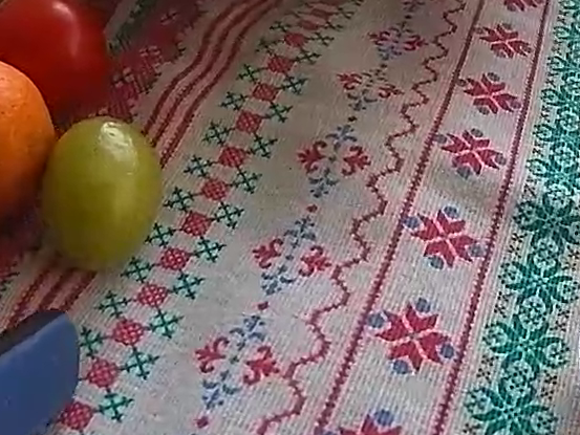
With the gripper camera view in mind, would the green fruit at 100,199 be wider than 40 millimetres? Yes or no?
No.
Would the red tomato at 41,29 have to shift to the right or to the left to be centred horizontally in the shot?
right
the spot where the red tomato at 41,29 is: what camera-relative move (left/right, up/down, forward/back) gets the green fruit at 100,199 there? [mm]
left by 26, up by 40 and forward by 32
